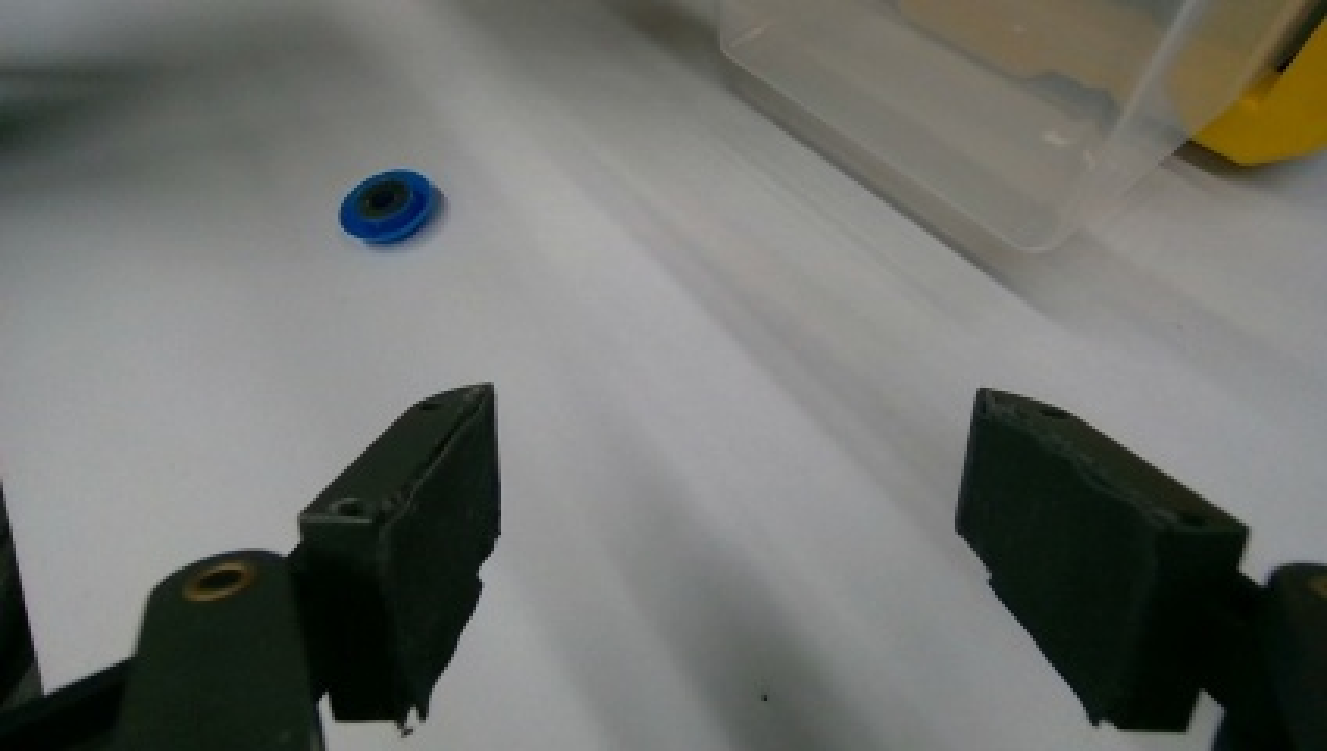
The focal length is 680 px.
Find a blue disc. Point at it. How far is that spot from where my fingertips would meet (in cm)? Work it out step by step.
Where the fingertips would meet: pixel (716, 415), depth ≈ 11.2 cm
Blue disc: pixel (389, 204), depth ≈ 21.2 cm
Forward = object depth − fingertip depth = 21.2 − 11.2 = 10.0 cm
Right of the fingertips ≈ -9.4 cm
Down from the fingertips ≈ -6.0 cm
Total distance = √(forward² + right² + down²) = √(10.0² + (-9.4)² + (-6.0)²) = 15.0 cm
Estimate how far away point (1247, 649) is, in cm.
6.1
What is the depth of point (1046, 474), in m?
0.080
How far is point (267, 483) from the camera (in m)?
0.174
